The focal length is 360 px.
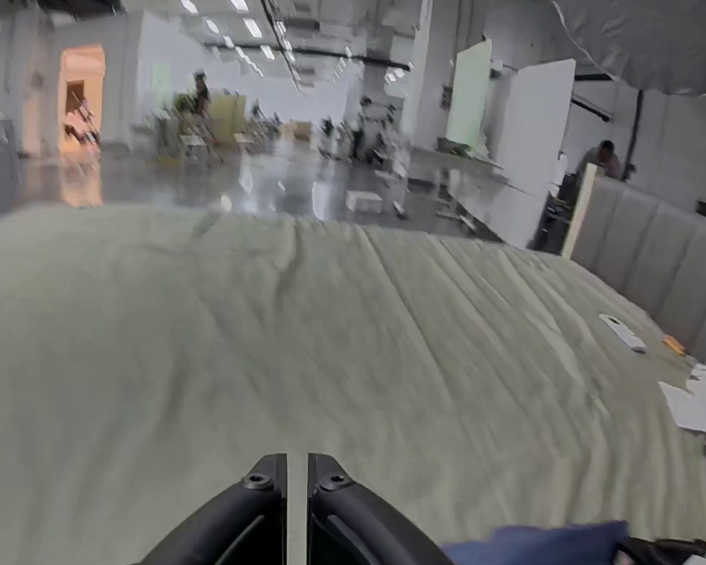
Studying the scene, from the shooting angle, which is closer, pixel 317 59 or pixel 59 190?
pixel 59 190

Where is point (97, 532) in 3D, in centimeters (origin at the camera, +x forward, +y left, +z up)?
(17.1, 18.1, -18.6)

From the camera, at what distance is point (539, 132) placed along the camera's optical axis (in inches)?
108.53

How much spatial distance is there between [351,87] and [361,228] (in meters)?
6.831

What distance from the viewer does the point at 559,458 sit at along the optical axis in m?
0.349

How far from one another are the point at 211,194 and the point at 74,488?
11.738 feet

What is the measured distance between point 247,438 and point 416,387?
0.216m

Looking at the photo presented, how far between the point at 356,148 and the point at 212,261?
6823 mm

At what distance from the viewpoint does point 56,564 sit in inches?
5.25

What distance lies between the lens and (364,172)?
241.60 inches

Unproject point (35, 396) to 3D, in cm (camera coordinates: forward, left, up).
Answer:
(25.6, 32.7, -11.8)

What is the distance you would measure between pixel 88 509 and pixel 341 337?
0.373 m

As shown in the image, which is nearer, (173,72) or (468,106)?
(468,106)

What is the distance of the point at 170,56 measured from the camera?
5951 mm

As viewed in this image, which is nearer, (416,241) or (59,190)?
(416,241)

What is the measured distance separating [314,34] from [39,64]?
5754mm

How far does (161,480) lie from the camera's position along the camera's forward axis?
0.764 ft

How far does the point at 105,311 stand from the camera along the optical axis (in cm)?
42.5

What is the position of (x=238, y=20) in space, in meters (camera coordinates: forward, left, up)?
(5.985, 2.156, 5.601)

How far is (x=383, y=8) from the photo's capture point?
6006 mm

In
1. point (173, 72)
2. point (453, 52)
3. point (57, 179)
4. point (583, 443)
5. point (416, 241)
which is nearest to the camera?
point (583, 443)

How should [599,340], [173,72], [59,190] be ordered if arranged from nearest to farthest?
[599,340], [59,190], [173,72]

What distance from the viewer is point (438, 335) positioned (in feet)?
1.829
